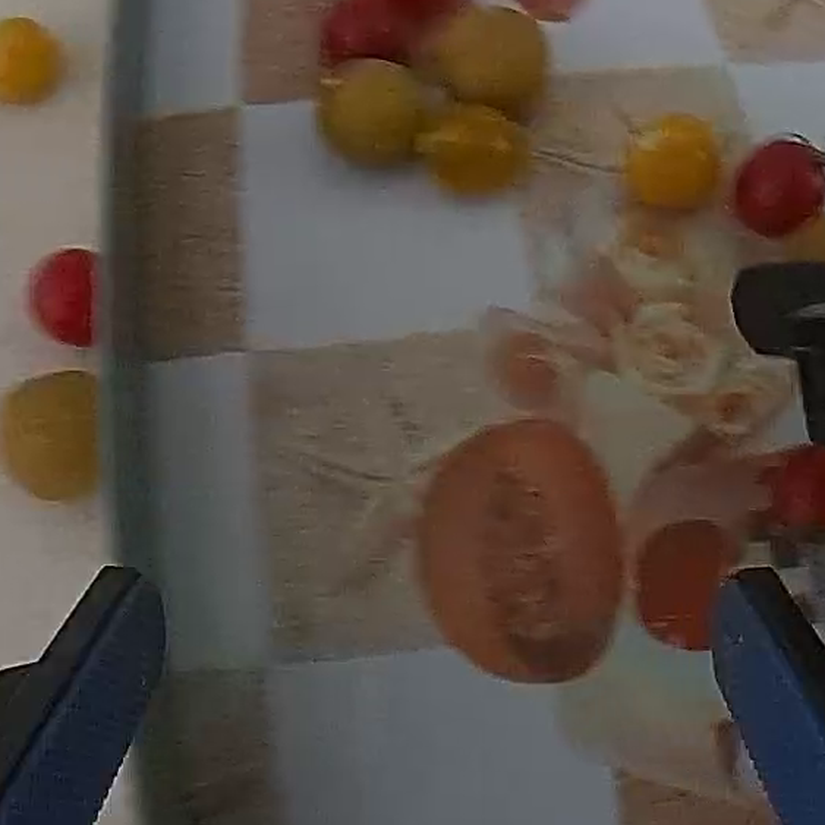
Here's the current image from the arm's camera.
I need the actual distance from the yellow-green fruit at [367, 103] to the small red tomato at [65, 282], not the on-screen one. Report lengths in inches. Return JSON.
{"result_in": 3.0}
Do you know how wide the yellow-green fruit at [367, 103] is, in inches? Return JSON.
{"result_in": 1.0}
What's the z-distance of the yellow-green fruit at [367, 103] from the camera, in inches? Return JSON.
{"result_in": 7.6}
